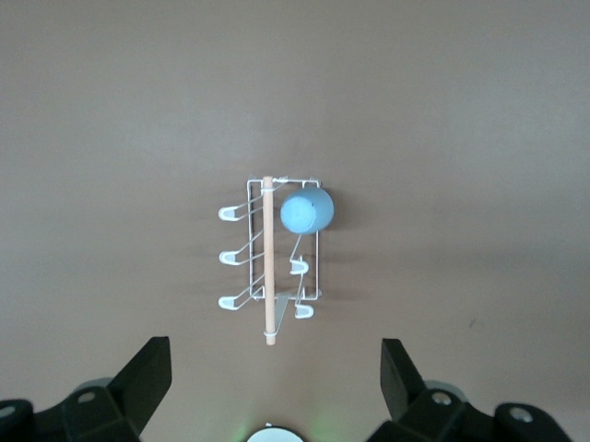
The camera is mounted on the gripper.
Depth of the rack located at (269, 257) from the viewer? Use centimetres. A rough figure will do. ~51 centimetres
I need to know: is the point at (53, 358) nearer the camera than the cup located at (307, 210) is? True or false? false
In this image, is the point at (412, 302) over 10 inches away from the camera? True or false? true
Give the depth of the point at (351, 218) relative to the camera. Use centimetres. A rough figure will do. ~67 centimetres
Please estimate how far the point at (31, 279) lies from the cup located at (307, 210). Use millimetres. ~649 millimetres
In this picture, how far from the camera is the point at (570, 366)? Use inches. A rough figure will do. ~27 inches
